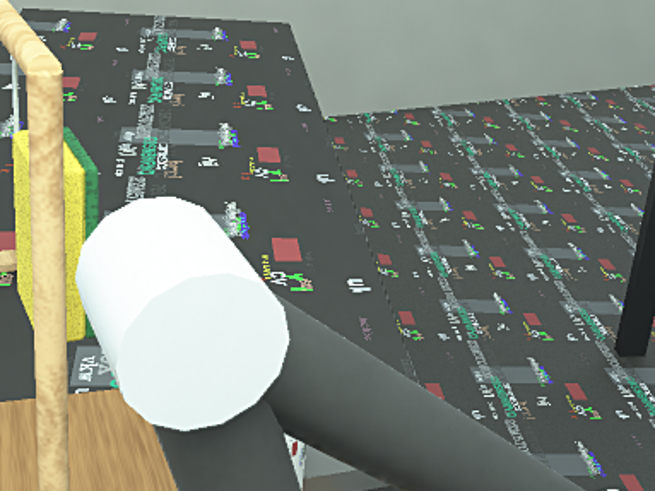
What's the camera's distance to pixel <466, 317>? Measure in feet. About 9.1 feet from the camera.
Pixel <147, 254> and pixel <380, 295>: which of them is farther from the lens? It's pixel <380, 295>.
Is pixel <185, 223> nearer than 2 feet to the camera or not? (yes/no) yes
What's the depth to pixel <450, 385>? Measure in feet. Approximately 8.1 feet.
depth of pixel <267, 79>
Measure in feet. Its depth is about 5.7 feet.
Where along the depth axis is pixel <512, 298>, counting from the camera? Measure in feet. Estimated at 9.5 feet.
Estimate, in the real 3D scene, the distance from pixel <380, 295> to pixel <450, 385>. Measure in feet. 4.7 feet or so.
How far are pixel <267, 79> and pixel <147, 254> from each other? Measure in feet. About 4.8 feet.
